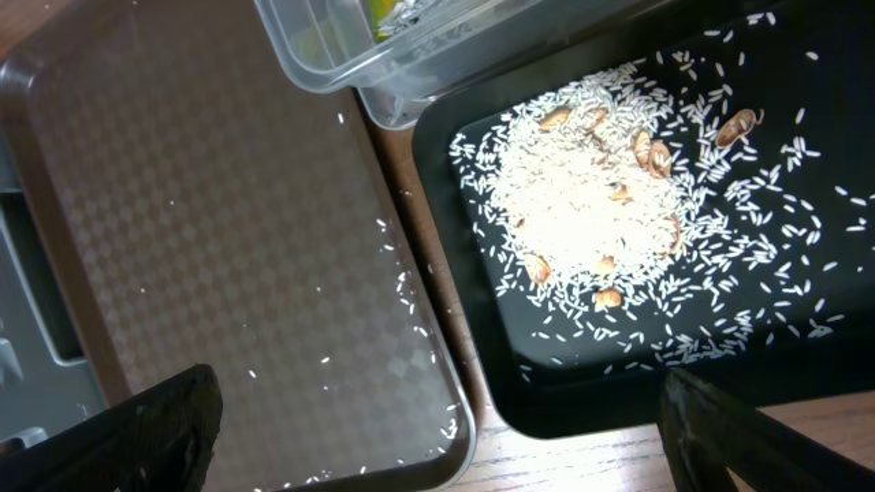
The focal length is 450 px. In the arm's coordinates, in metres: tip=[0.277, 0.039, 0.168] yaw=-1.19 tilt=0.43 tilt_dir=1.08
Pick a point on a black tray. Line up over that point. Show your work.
Black tray: at (572, 402)
Where the gripper would land: (520, 274)
Offset right in the picture ≈ 0.032 m
Offset up in the picture ≈ -0.073 m
Picture right, in the arm's axes = (cos(yaw), sin(yaw)) = (cos(-1.19), sin(-1.19)) = (0.372, -0.928)
Picture up, in the arm's axes = (-sin(yaw), cos(yaw)) = (0.928, 0.372)
Move = offset right · picture right + offset up · picture up = 0.032 · (0.372, -0.928) + (-0.073) · (0.928, 0.372) = (-0.056, -0.057) m
Goal = tip + move = (0.277, 0.039) + (-0.056, -0.057) = (0.221, -0.018) m
Length of the move = √((-0.056)² + (-0.057)²) = 0.080 m
Already lined up (within 0.02 m)? 0.080 ≥ 0.02, so no
